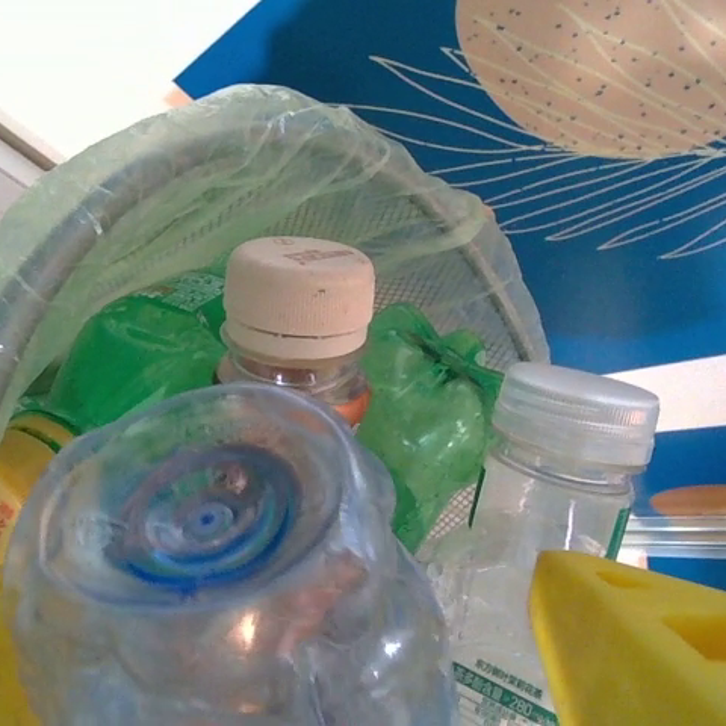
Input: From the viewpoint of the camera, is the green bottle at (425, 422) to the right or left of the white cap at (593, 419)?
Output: left
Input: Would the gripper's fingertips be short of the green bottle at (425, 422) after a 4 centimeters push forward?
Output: yes
